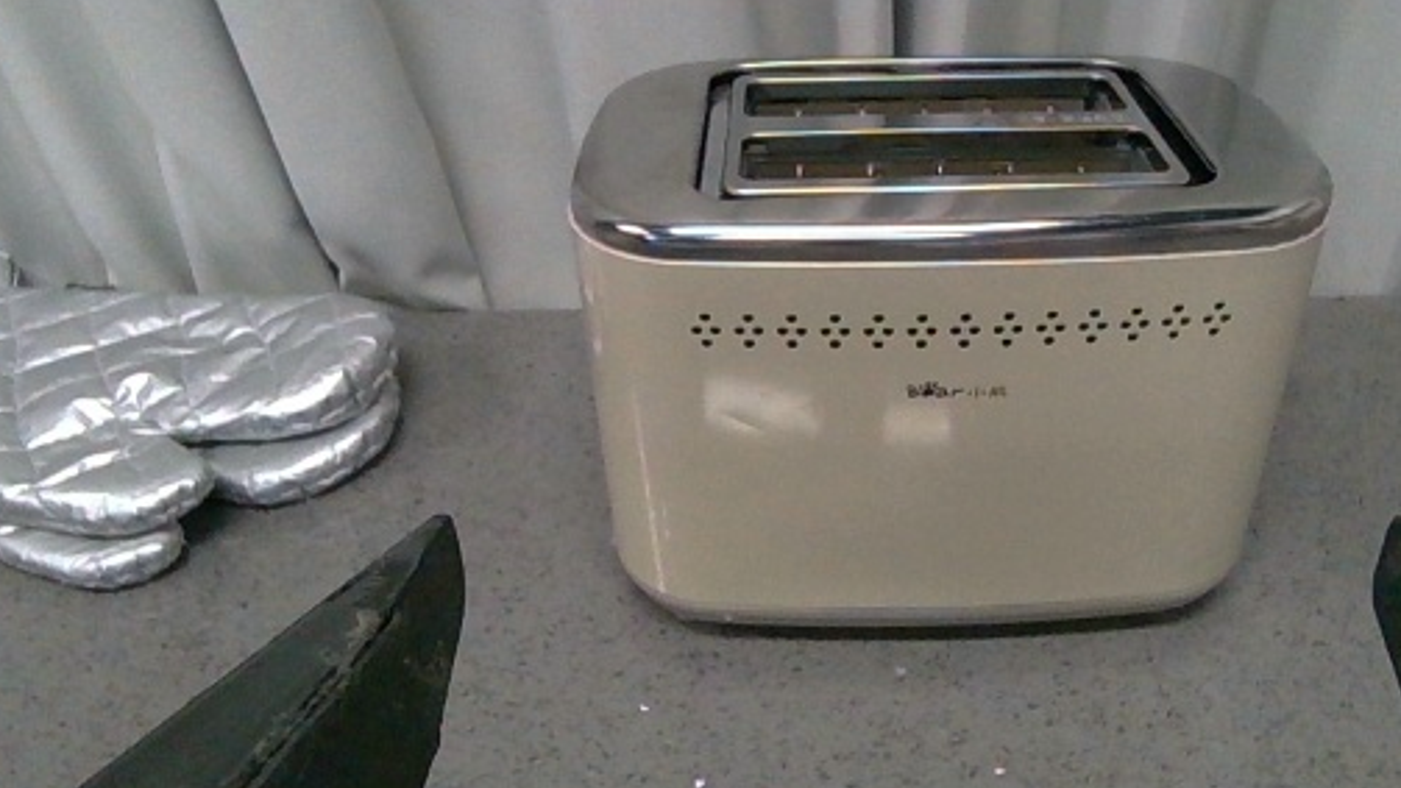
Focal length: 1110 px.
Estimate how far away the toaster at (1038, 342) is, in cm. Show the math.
Actual size ~ 23.4 cm
Opposite edges: (591, 342), (1293, 342)
Size in pixels = 1293 - 591 = 702 px
Depth = focal length * actual size / size in pixels = 1110 * 23.4 / 702 = 37.0 cm
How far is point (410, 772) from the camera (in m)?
0.088
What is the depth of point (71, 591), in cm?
45.4
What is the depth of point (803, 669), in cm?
41.5
